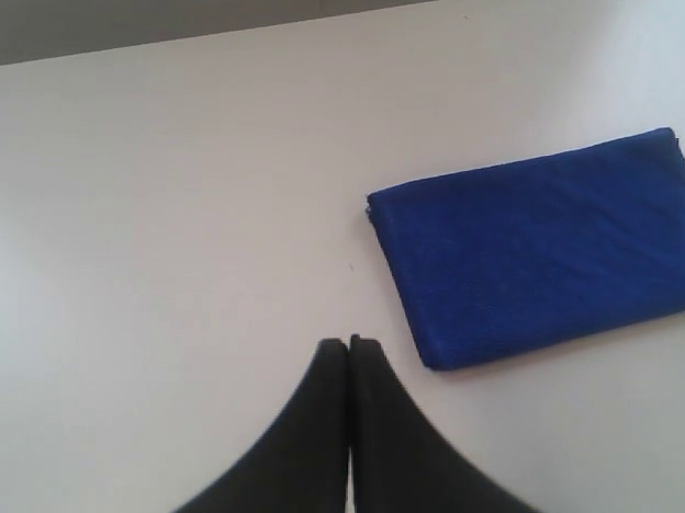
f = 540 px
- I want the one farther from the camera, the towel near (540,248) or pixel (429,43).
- Pixel (429,43).
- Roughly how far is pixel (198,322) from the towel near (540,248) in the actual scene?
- Approximately 28.7 centimetres.
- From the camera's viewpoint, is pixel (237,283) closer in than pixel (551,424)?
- No.
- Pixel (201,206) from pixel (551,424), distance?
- Approximately 33.8 centimetres.
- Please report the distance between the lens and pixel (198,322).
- Approximately 43.3 centimetres.
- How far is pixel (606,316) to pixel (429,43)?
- Approximately 38.1 centimetres.
